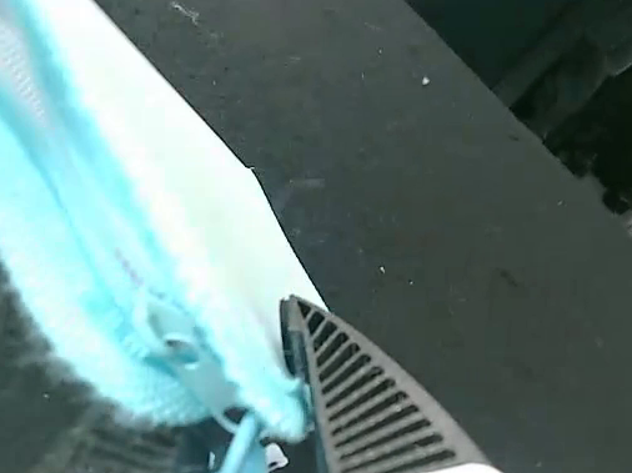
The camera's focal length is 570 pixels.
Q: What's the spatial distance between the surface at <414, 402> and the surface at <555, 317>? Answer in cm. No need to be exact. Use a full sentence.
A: The surface at <555, 317> lies at a distance from the surface at <414, 402> of about 31 centimeters.
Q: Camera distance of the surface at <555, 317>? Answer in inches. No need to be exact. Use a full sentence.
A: In camera coordinates, the surface at <555, 317> has a depth of 15 inches.
